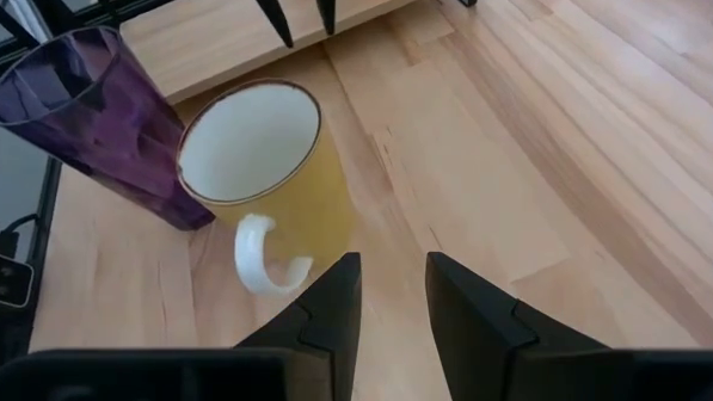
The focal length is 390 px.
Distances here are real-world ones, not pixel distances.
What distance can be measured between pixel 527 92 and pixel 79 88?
35.8 centimetres

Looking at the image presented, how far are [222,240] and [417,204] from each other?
0.549 ft

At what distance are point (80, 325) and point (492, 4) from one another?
19.77 inches

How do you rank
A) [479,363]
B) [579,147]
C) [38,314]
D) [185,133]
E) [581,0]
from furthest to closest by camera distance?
[581,0] > [38,314] > [579,147] > [185,133] > [479,363]

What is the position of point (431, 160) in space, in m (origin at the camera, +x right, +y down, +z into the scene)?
(0.064, -0.034, 0.327)

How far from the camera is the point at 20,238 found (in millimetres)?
373

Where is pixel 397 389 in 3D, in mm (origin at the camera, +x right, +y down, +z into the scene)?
(26, 120, 243)

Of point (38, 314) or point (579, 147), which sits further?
point (38, 314)

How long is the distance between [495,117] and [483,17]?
14.3cm

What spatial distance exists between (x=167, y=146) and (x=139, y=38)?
11.16 inches

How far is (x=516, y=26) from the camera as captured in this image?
1.277 feet

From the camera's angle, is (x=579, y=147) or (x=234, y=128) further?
(x=579, y=147)

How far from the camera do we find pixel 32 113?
0.835ft

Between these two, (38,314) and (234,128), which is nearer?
(234,128)

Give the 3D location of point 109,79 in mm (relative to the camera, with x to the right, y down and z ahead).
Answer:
(-146, -71, 228)

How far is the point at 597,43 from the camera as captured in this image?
1.166 feet

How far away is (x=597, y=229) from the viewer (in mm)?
267

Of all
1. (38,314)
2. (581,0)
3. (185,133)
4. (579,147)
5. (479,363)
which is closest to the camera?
(479,363)

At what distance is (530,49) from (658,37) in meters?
0.109

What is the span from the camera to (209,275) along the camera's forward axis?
0.317 m

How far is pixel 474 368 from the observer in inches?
2.90

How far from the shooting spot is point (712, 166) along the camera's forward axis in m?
0.272

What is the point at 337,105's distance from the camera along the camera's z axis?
1.259 feet
